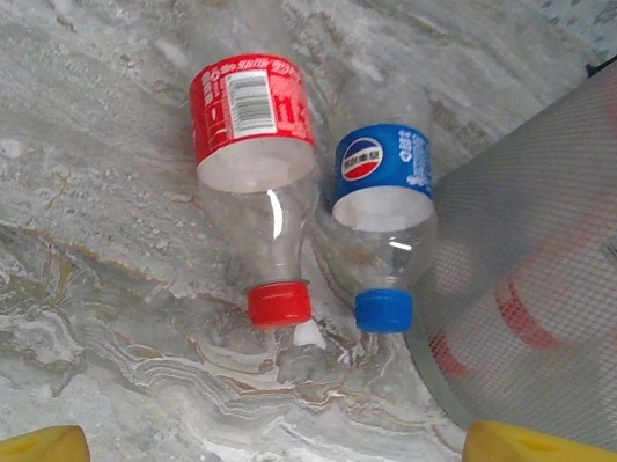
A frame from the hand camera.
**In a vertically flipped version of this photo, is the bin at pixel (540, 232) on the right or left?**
right

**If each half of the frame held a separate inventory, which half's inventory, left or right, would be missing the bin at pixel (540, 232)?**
left

